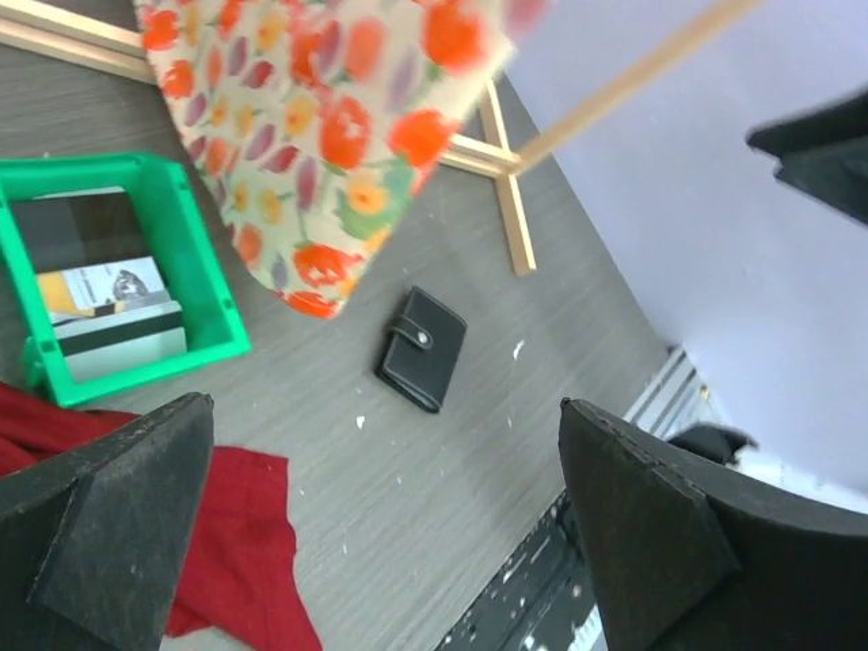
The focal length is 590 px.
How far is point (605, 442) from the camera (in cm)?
11.3
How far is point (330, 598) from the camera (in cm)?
45.0
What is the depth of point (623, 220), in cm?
83.8
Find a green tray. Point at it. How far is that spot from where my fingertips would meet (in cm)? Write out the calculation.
Where the fingertips would meet: at (383, 399), depth ≈ 14.9 cm
Green tray: at (171, 206), depth ≈ 40.6 cm
Ahead = object depth - fingertip depth = 40.6 - 14.9 = 25.7 cm
Right of the fingertips ≈ -15.1 cm
Down from the fingertips ≈ -10.3 cm
Distance = sqrt(ahead^2 + right^2 + down^2) = sqrt(25.7^2 + (-15.1)^2 + (-10.3)^2) = 31.5 cm
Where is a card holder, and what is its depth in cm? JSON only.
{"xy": [427, 328], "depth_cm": 56.8}
